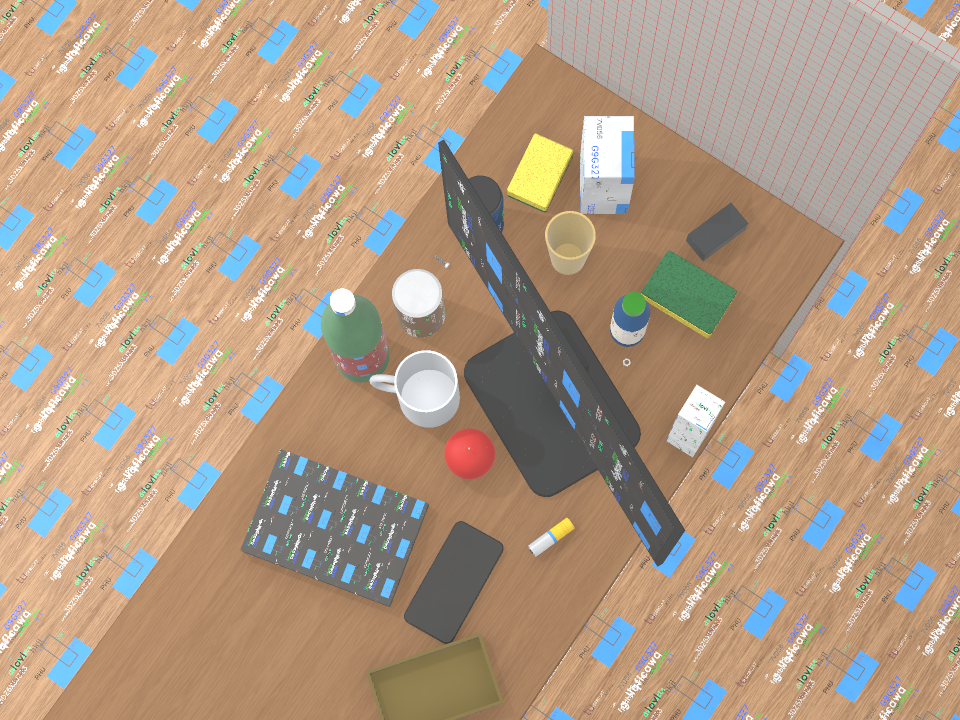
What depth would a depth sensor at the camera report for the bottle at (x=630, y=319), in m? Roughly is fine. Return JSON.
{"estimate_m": 2.4}
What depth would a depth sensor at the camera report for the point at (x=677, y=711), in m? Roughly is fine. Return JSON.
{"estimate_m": 3.3}
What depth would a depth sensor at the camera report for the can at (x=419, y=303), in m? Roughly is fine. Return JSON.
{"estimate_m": 2.5}
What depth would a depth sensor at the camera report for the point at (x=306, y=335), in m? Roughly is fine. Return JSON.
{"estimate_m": 3.5}
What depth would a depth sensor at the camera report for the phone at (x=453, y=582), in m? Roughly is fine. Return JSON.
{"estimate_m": 2.5}
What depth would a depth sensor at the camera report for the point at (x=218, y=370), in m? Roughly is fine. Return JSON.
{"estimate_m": 3.5}
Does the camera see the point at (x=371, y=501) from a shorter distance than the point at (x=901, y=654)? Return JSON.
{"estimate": true}
